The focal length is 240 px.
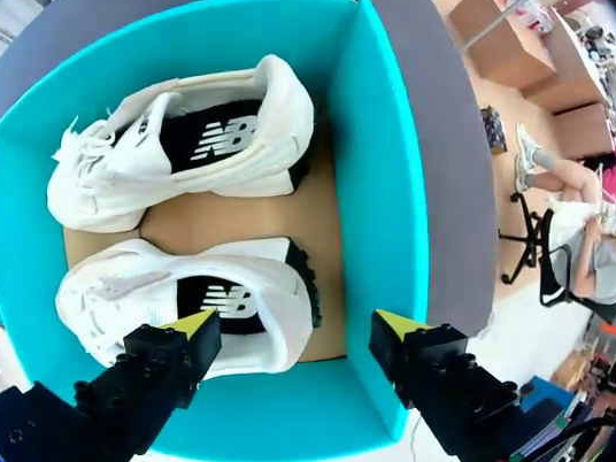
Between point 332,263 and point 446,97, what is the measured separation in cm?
26.2

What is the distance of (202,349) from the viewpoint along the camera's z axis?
0.277 ft

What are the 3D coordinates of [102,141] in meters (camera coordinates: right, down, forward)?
(-0.150, -0.064, 0.122)

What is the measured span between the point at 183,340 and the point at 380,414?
16.2 cm

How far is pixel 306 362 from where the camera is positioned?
0.242 metres

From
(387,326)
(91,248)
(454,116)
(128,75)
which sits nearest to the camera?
(387,326)

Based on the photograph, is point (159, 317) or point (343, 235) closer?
point (159, 317)

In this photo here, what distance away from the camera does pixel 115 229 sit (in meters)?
0.192

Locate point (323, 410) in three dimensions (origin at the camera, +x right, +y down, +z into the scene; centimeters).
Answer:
(1.5, 15.3, 16.5)

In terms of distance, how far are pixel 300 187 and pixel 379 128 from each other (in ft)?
0.393

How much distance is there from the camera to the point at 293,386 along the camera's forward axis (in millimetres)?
203

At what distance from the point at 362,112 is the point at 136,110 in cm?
15.3

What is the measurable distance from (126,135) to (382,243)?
17.8cm

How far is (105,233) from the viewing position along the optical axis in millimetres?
207

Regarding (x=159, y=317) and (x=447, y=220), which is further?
(x=447, y=220)

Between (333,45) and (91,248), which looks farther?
(91,248)

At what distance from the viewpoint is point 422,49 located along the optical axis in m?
0.240

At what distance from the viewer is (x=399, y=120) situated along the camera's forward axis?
9.9cm

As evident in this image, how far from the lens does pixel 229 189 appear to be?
206mm

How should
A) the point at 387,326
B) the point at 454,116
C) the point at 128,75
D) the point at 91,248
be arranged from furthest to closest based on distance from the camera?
the point at 454,116 → the point at 91,248 → the point at 128,75 → the point at 387,326

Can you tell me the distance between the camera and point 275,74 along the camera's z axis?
0.102 m

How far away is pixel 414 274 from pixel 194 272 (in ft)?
0.413

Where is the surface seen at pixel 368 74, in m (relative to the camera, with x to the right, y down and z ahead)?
(0.036, -0.091, 0.117)
